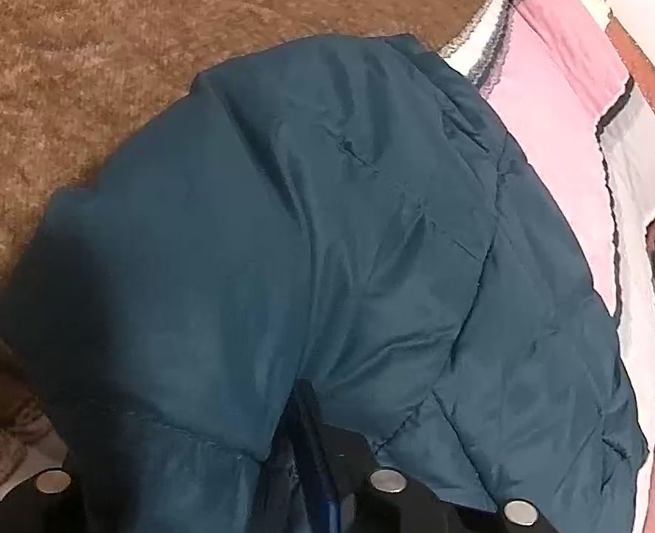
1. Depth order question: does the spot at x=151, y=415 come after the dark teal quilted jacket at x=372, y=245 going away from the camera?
No
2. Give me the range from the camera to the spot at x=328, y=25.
292 mm
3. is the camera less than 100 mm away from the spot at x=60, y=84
No
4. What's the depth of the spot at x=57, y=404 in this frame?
88 mm
